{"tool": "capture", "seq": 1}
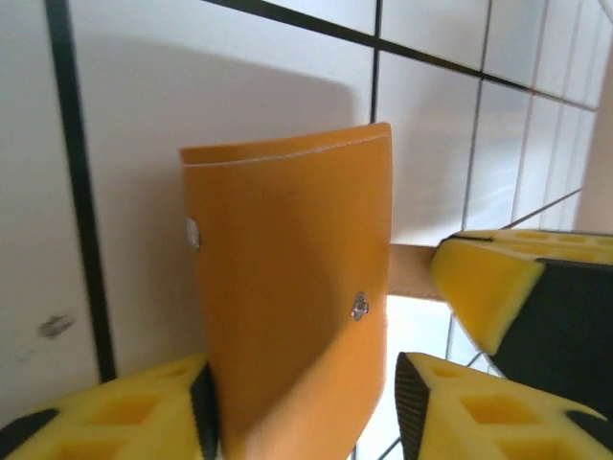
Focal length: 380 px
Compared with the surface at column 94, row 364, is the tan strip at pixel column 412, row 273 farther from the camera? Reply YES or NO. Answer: YES
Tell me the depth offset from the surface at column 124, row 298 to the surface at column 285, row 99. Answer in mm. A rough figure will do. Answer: The surface at column 285, row 99 is farther by 23 millimeters.
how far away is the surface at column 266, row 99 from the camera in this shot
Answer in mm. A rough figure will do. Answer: 104 millimeters.
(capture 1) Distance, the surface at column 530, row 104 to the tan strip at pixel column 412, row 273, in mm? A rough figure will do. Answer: ~206 millimeters
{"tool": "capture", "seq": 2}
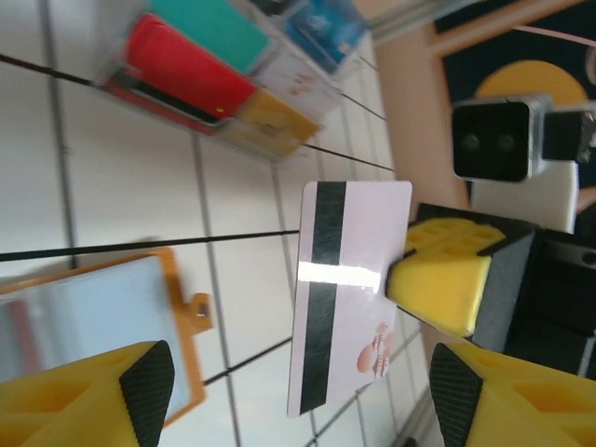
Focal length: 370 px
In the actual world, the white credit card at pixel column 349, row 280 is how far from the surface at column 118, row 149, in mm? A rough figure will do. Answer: It's about 174 millimeters.
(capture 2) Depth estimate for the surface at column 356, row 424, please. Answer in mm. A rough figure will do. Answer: About 420 millimeters from the camera.
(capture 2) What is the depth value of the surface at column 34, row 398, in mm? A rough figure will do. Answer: Estimated at 67 millimeters.
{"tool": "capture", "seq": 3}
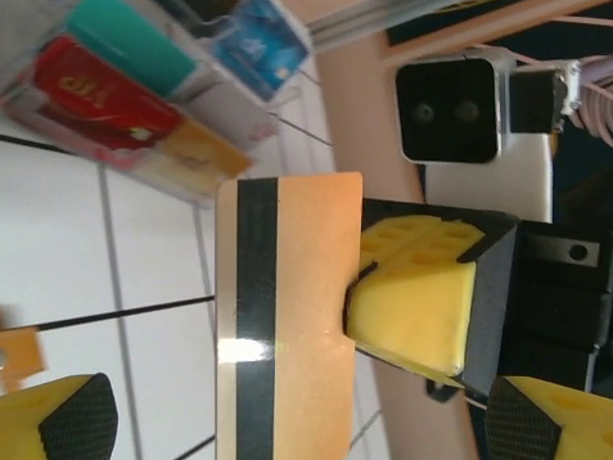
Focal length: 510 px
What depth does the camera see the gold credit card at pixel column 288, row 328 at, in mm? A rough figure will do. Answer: 125 millimeters or so.
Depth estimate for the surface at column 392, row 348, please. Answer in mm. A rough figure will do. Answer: I'd estimate 143 millimeters.
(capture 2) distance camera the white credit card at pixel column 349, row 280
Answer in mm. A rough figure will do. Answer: The white credit card at pixel column 349, row 280 sits about 135 millimeters away.
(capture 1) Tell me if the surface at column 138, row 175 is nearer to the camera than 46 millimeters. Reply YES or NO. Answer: NO
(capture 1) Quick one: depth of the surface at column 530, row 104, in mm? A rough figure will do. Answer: The surface at column 530, row 104 sits about 274 millimeters away.
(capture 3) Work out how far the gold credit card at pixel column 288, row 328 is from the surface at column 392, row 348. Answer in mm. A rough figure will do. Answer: Roughly 35 millimeters.
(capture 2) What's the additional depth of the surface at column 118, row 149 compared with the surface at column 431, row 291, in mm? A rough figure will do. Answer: 83 millimeters, approximately.
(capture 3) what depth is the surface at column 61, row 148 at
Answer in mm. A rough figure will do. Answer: 292 millimeters from the camera.
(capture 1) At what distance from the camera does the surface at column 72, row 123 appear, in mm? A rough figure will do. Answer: 72 millimeters, roughly.
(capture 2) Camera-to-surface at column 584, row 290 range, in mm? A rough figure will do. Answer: 165 millimeters, roughly.
